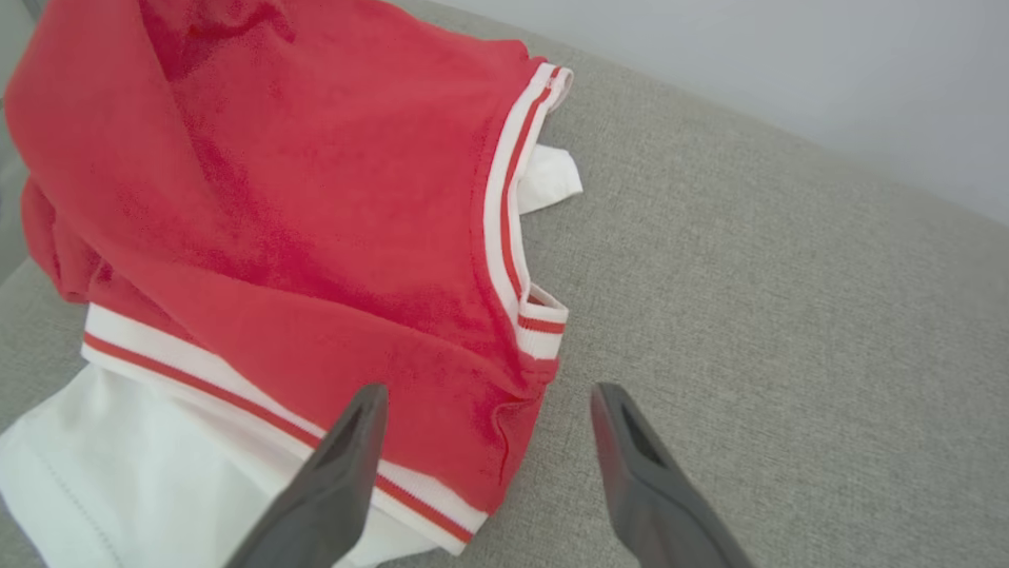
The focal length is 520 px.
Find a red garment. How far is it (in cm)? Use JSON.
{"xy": [277, 136], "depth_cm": 17.9}
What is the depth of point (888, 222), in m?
0.247
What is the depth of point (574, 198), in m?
0.226
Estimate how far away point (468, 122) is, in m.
0.208
